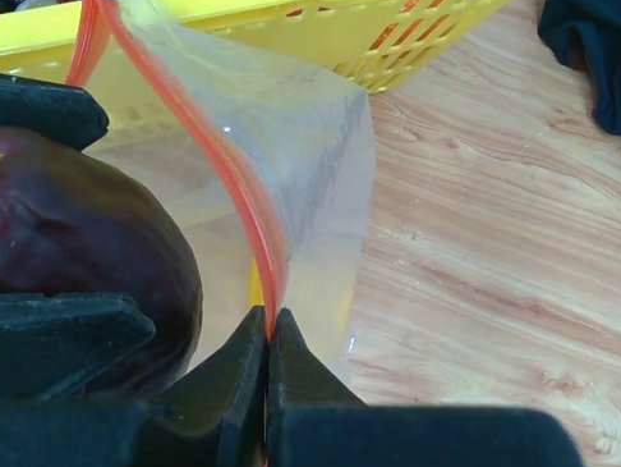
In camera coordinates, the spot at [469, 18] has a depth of 285 millimeters.
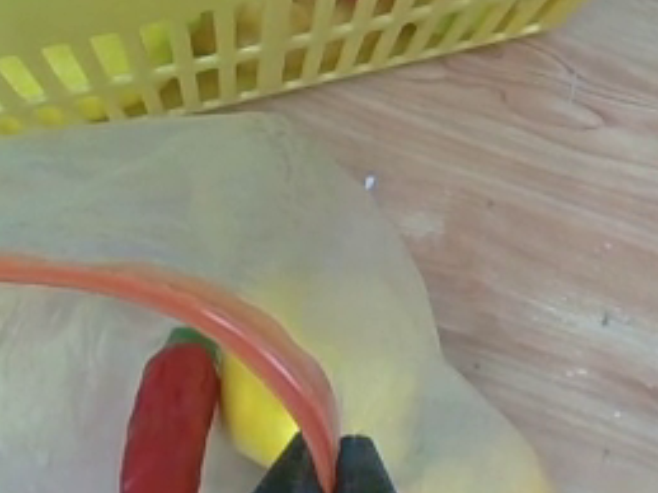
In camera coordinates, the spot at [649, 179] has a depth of 415 millimeters.
